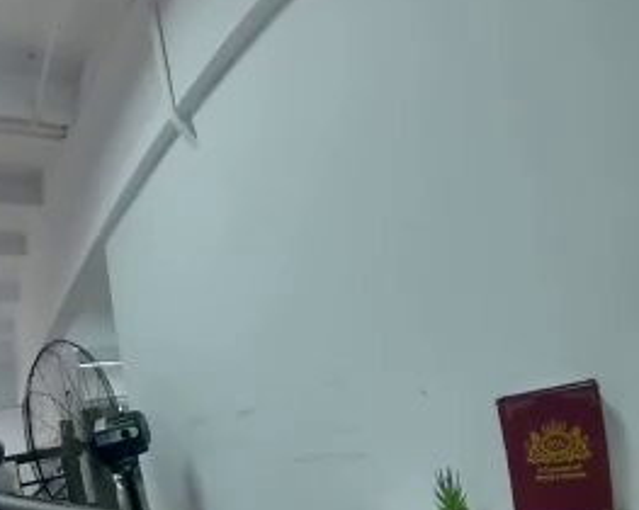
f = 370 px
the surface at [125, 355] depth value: 1.514 metres
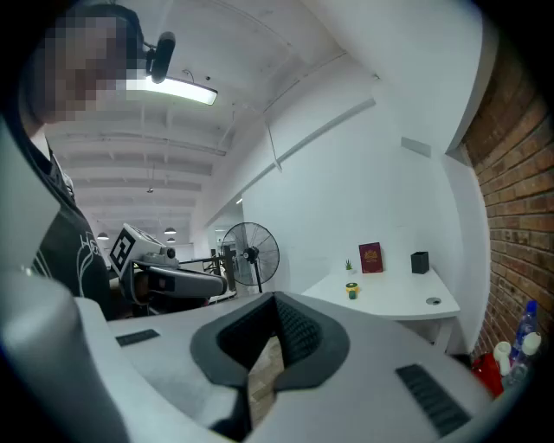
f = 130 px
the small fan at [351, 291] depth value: 0.581 metres
